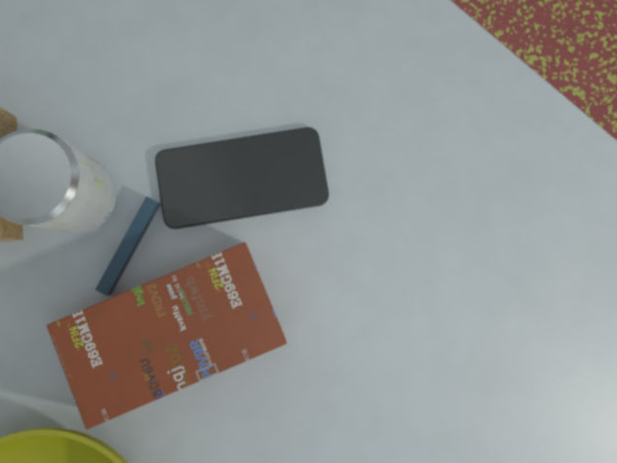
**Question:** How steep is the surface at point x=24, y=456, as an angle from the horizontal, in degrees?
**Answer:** 36 deg

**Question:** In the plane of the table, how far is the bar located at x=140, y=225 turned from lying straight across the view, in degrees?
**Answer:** 63 deg

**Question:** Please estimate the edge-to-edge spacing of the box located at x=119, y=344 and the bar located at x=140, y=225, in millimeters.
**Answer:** 4 millimetres

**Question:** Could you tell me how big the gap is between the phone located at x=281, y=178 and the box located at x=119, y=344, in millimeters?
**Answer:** 22 millimetres

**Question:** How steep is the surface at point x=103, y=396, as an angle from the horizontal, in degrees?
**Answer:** 0 deg

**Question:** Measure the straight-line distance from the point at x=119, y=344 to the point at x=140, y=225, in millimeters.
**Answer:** 101 millimetres

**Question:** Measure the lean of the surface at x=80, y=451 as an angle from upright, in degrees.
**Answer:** 53 deg

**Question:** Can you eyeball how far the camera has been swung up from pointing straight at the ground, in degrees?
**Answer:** 5 deg

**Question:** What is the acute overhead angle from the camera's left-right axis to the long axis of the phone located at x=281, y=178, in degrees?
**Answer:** 9 deg

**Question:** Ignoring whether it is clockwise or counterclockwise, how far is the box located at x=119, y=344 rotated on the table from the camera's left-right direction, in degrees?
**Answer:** 23 deg

